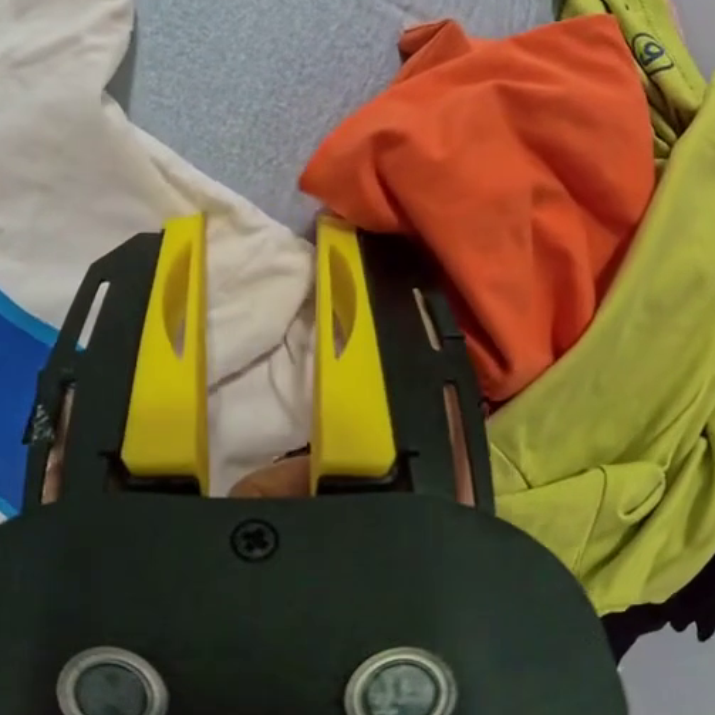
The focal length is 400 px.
Depth to the spot at (272,188), please. Report lengths in mm.

187 millimetres

What is the depth value of the spot at (408,159) in mm?

126 millimetres

Say the depth of the spot at (590,104). Report lengths in mm.

142 millimetres

Estimate depth: the spot at (468,58). Report lengths in mm.

141 millimetres

Now find how far the spot at (175,186) is from the spot at (272,188). Report lengths in mm.

51 millimetres

Say the depth of the spot at (27,211). Report lengths in mm.

139 millimetres

how far away is the spot at (246,442) from the camera in this shot
Report lengths in mm.

180 millimetres

